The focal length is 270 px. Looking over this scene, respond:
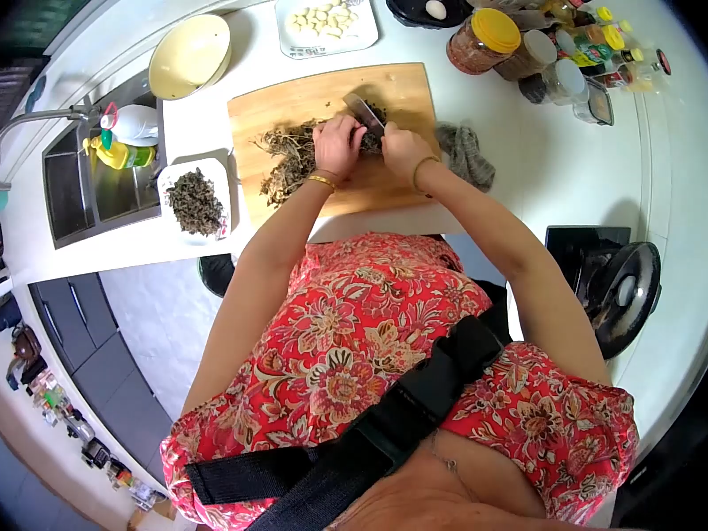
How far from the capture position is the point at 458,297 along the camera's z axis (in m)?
0.197

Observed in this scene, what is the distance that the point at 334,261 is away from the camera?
1.360ft

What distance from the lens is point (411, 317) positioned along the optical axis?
194 millimetres

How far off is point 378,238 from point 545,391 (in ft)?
1.099

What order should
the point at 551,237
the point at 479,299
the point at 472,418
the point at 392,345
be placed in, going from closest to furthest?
1. the point at 472,418
2. the point at 392,345
3. the point at 479,299
4. the point at 551,237

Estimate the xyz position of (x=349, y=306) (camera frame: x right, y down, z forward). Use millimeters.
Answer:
(-3, 30, 197)

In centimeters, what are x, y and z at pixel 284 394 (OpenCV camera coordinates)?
(-4.4, 8.3, 15.7)

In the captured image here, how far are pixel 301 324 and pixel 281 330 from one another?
1.5 centimetres

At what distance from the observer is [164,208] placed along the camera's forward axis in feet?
1.768

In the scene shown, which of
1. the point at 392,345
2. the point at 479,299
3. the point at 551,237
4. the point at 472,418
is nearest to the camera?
the point at 472,418

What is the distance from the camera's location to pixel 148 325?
1618 mm

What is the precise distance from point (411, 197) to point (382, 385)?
45.8 centimetres

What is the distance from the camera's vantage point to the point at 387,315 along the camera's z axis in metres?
0.197

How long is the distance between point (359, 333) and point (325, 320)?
0.026 m

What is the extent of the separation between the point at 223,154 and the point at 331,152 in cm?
25.3

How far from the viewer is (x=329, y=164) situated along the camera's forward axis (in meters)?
0.431

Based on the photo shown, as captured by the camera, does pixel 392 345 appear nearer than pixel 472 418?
No

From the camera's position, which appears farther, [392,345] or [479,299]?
[479,299]

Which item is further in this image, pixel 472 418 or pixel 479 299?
pixel 479 299

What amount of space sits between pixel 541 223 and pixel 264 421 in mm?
690

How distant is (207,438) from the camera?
136 mm

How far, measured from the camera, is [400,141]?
1.221ft

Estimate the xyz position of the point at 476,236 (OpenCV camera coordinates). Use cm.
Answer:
(15.5, -3.6, 31.9)
